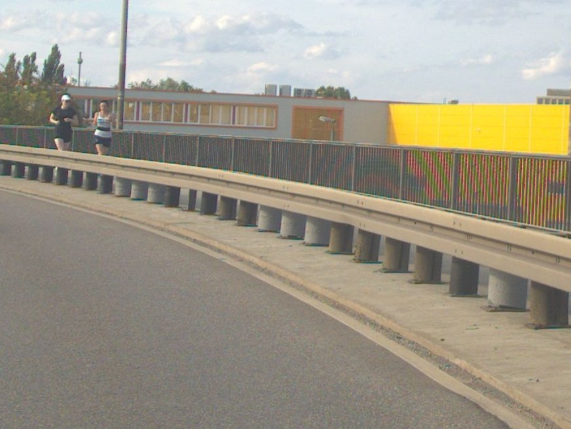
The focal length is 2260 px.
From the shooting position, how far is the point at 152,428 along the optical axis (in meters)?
10.8

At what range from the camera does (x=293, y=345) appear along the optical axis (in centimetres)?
1475

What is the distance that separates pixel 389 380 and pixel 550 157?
43.8 ft

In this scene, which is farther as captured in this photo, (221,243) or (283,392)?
(221,243)

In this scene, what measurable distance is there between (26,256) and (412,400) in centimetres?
1144

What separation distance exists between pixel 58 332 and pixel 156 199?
19.0 metres

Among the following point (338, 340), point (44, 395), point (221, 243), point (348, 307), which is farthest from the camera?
point (221, 243)

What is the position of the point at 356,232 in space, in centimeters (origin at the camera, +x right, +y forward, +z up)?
(71, 2256, -18)

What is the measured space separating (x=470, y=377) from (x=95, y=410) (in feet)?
8.34

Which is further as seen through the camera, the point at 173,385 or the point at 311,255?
the point at 311,255

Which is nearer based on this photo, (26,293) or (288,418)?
(288,418)

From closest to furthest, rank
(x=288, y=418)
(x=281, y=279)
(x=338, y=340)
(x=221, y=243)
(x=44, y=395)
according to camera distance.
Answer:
1. (x=288, y=418)
2. (x=44, y=395)
3. (x=338, y=340)
4. (x=281, y=279)
5. (x=221, y=243)

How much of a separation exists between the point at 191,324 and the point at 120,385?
143 inches

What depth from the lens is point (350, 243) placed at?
2258cm

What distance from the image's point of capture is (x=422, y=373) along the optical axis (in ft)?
43.0

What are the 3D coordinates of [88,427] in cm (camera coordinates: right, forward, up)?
(-93, 1075, -100)

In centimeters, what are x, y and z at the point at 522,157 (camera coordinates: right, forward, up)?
(279, 2671, 67)

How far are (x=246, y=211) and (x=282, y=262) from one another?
715 cm

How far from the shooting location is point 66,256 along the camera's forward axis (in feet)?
75.2

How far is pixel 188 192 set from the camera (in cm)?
3310

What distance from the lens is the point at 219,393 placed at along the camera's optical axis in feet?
39.9

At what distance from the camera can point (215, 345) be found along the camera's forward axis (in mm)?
14653

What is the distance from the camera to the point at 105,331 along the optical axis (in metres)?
15.6
